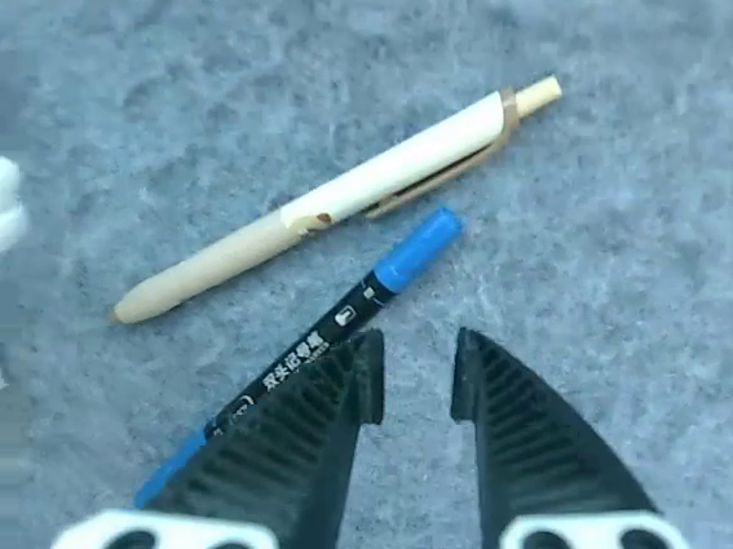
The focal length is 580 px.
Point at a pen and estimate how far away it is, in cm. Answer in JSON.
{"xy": [451, 147], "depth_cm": 14.4}
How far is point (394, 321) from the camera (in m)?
0.167
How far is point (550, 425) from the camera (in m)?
0.099
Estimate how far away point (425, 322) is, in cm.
16.5
